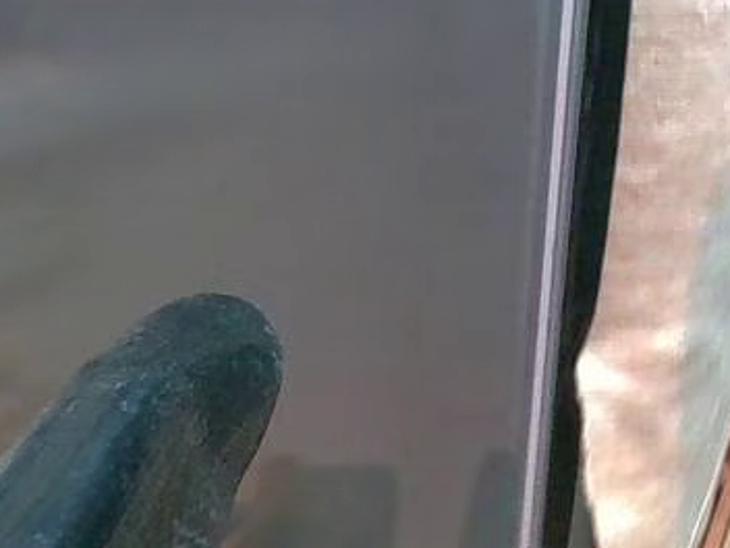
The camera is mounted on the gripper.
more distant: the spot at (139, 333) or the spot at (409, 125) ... the spot at (409, 125)
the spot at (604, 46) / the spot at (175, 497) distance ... 199 mm
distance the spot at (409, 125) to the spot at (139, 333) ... 191 mm
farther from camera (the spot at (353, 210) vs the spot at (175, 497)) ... the spot at (353, 210)
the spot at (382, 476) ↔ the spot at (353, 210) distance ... 109 mm
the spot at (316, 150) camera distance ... 288 mm
